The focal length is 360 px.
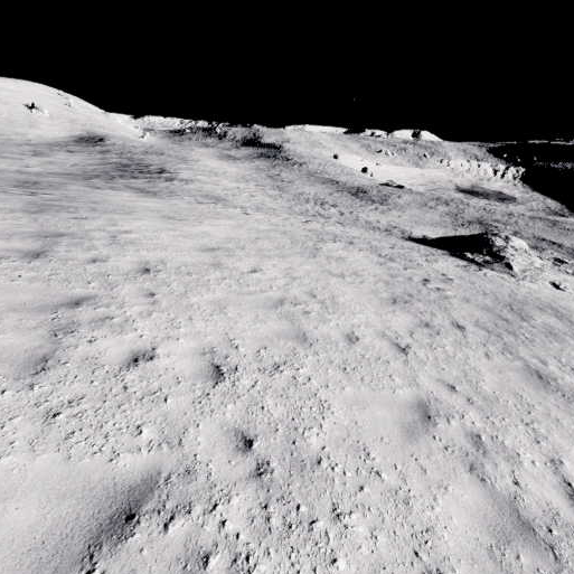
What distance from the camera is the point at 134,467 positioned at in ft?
10.9

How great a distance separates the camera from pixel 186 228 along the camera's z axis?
13.5m

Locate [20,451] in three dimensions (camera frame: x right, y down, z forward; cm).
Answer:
(-241, 149, 318)

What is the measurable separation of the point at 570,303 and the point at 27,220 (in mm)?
22662

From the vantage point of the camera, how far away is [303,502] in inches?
134

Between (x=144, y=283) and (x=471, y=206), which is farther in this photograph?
(x=471, y=206)

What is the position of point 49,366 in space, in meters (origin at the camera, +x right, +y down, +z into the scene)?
(-2.91, 0.98, 4.34)

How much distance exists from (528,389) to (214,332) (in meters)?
6.19

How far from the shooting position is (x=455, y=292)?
14.0 meters

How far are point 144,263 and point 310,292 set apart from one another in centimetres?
428

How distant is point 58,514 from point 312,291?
769 cm

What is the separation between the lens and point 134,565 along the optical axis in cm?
256

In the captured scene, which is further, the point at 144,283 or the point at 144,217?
the point at 144,217

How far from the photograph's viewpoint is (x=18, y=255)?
23.6 feet

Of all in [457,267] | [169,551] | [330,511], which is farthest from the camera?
[457,267]

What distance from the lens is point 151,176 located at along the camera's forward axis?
143ft

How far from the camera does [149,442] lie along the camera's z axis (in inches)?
143

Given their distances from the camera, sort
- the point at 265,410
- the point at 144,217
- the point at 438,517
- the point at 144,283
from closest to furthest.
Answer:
the point at 438,517 → the point at 265,410 → the point at 144,283 → the point at 144,217

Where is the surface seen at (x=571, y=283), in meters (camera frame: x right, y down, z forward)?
(17.88, -0.20, 22.79)

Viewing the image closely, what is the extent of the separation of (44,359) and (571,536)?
6369 mm

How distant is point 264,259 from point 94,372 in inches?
314

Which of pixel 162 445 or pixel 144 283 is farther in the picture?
pixel 144 283

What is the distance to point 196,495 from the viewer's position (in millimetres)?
3214
